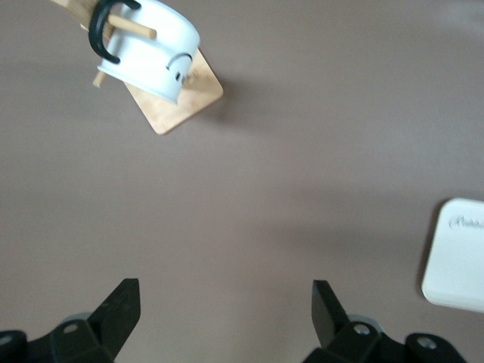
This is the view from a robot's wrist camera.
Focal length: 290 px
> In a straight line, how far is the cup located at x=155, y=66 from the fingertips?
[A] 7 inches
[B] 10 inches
B
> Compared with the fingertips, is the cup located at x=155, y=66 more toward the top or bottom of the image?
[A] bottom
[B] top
B
